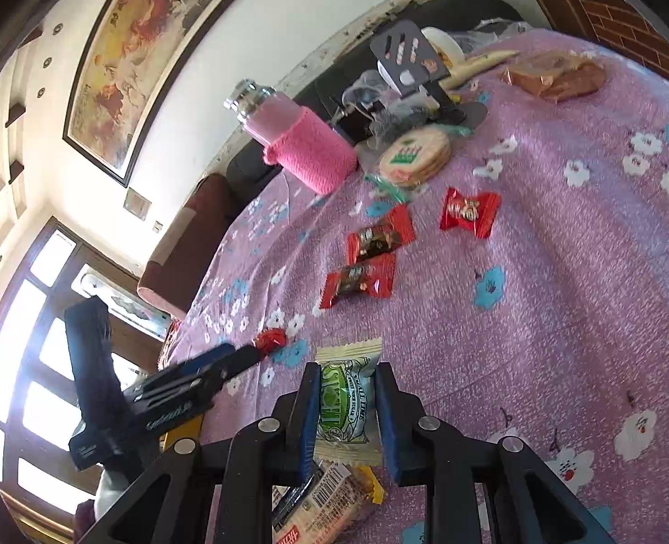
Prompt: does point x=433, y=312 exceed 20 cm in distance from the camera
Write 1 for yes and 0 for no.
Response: 0

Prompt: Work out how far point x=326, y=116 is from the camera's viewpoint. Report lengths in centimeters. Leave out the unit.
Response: 127.7

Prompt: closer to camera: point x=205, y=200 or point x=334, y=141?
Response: point x=334, y=141

